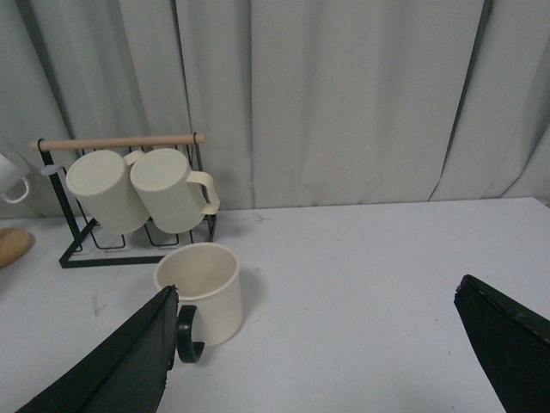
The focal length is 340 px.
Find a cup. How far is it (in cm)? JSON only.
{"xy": [203, 268], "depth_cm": 43.9}
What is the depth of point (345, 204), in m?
0.669
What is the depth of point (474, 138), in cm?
58.1
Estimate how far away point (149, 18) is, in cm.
44.4
